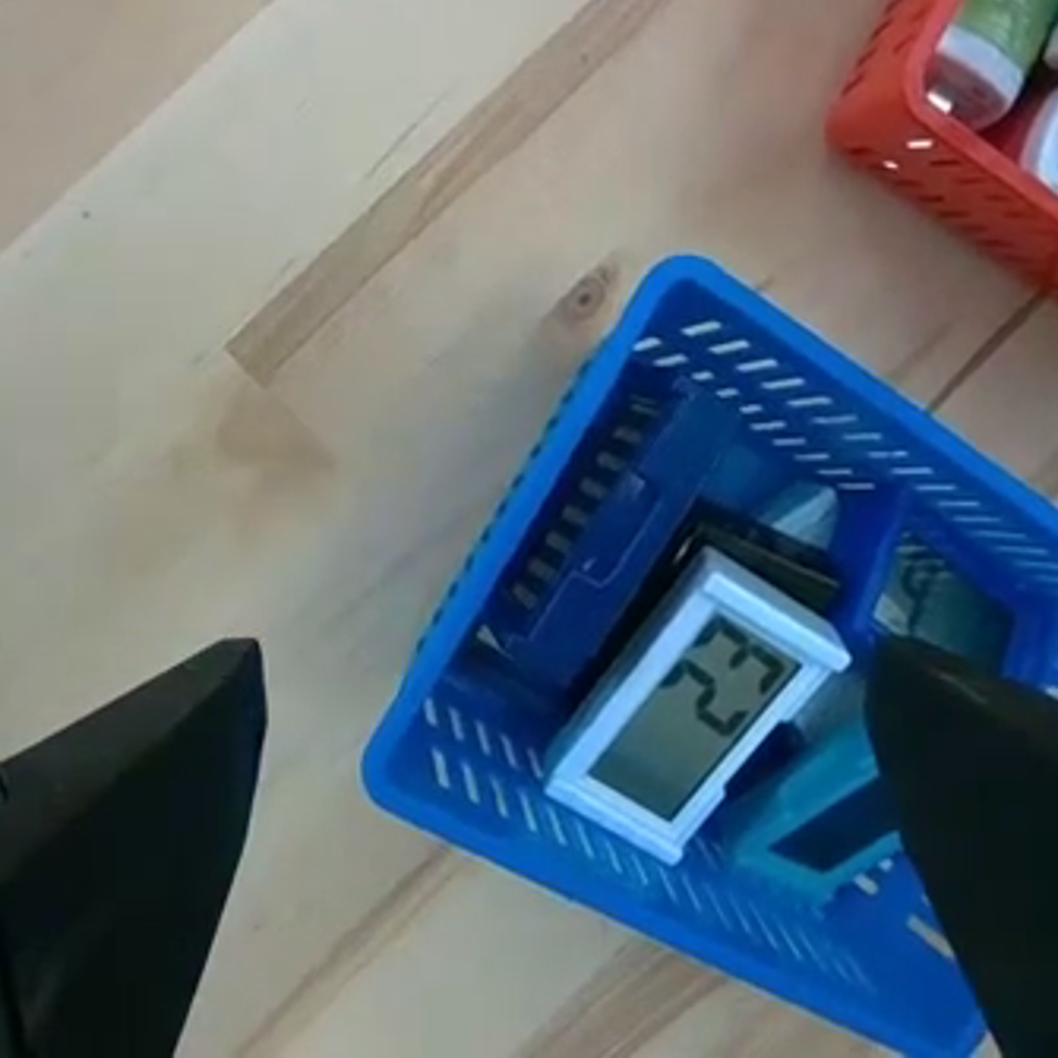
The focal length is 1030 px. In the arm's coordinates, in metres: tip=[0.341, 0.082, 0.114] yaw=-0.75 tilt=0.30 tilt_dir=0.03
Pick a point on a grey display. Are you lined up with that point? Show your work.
Grey display: at (699, 696)
Going straight down, the gripper lands at: (405, 505)
Error right in the picture ≈ 0.057 m
Error up in the picture ≈ -0.037 m
Picture right, in the arm's axes = (cos(yaw), sin(yaw)) = (cos(-0.75), sin(-0.75)) = (0.732, -0.682)
Picture up, in the arm's axes = (-sin(yaw), cos(yaw)) = (0.682, 0.732)
Move = error right × picture right + error up × picture up = 0.057 × (0.732, -0.682) + (-0.037) × (0.682, 0.732) = (0.016, -0.066) m
New position = tip + move = (0.341, 0.082) + (0.016, -0.066) = (0.357, 0.016) m
Length of the move = √(0.016² + (-0.066)²) = 0.068 m
Lined up (within 0.02 m)? 0.068 ≥ 0.02, so no
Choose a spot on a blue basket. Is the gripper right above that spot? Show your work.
Blue basket: at (551, 601)
Going straight down, the gripper lands at: (405, 505)
Error right in the picture ≈ 0.020 m
Error up in the picture ≈ -0.011 m
Picture right, in the arm's axes = (cos(yaw), sin(yaw)) = (cos(-0.75), sin(-0.75)) = (0.732, -0.682)
Picture up, in the arm's axes = (-sin(yaw), cos(yaw)) = (0.682, 0.732)
Move = error right × picture right + error up × picture up = 0.020 × (0.732, -0.682) + (-0.011) × (0.682, 0.732) = (0.007, -0.022) m
New position = tip + move = (0.341, 0.082) + (0.007, -0.022) = (0.348, 0.060) m
Length of the move = √(0.007² + (-0.022)²) = 0.023 m
Lined up (within 0.02 m)? 0.023 ≥ 0.02, so no
